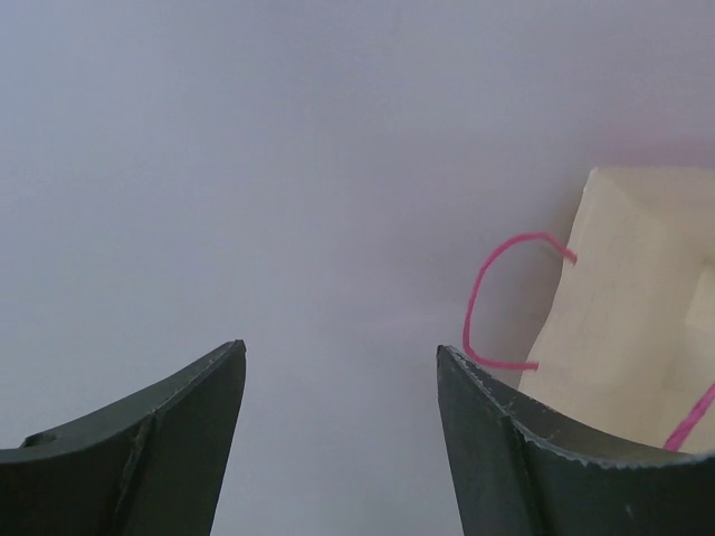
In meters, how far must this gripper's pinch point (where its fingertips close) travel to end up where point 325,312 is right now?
0.176

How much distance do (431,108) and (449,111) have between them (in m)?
0.012

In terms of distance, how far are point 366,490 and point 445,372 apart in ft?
0.869

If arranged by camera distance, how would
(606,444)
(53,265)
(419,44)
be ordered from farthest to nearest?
(53,265) → (419,44) → (606,444)

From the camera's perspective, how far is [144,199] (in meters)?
0.306

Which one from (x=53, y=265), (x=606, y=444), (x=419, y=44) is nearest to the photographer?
(x=606, y=444)

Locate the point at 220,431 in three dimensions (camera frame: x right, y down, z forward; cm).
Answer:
(-3.9, 4.4, 11.8)

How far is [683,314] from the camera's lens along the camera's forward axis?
0.427 meters

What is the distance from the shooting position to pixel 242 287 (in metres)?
0.317

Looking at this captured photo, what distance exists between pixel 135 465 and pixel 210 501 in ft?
0.153

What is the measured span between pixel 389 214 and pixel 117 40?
0.712 ft

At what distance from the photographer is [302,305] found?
32.1cm

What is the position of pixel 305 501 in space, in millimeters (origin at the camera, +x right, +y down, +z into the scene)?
(-48, 185, 348)

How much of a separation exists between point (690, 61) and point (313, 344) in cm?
31.3

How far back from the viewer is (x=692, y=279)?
0.408 meters

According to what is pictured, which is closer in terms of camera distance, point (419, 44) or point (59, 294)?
point (419, 44)

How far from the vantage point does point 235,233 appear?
0.311 meters

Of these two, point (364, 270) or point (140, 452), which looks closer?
point (140, 452)

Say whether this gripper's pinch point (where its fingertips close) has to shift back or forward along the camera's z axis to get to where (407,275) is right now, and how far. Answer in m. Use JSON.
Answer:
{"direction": "forward", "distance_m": 0.170}

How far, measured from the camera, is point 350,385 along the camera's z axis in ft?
1.094

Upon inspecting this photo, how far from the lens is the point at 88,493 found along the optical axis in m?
0.061

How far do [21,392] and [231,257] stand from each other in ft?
0.616

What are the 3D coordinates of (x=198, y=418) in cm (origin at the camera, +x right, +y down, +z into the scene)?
(-3.9, 3.4, 10.2)

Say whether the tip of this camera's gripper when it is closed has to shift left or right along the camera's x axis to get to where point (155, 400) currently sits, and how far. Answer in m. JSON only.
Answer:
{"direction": "left", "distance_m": 0.035}

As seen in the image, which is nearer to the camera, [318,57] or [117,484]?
[117,484]

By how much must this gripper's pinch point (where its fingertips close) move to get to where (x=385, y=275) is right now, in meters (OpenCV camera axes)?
(0.024, -0.022, 0.170)

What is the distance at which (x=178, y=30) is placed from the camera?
288mm
